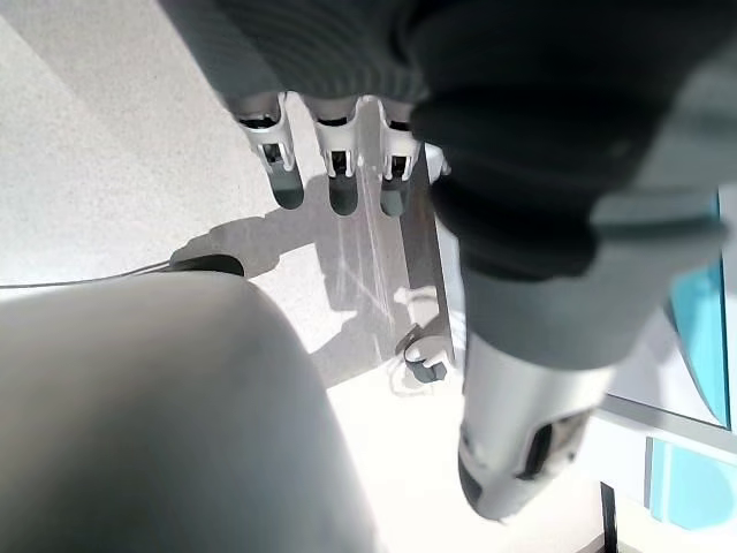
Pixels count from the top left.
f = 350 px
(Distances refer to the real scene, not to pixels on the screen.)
the point at 614,386 / the point at 199,264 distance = 0.651 m
est. distance the point at 301,125 to the point at 453,392 = 0.713 m
the point at 453,392 camera range = 0.911 m
depth of the point at 614,386 = 0.433 m
